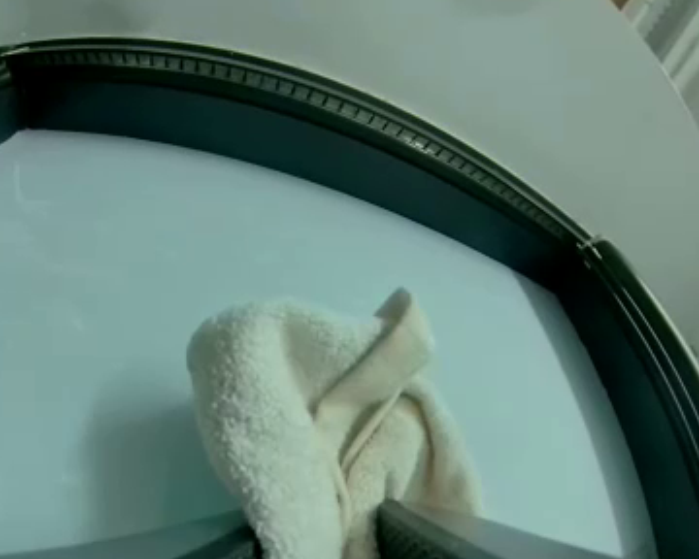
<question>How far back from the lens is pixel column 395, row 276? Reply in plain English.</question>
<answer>In camera coordinates, pixel column 395, row 276 has a depth of 247 mm.</answer>
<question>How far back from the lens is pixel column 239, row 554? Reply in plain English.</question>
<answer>In camera coordinates, pixel column 239, row 554 has a depth of 53 mm.</answer>
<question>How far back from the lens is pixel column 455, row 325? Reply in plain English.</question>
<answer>In camera coordinates, pixel column 455, row 325 has a depth of 235 mm.</answer>
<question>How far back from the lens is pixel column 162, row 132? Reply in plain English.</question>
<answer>In camera coordinates, pixel column 162, row 132 has a depth of 271 mm.</answer>
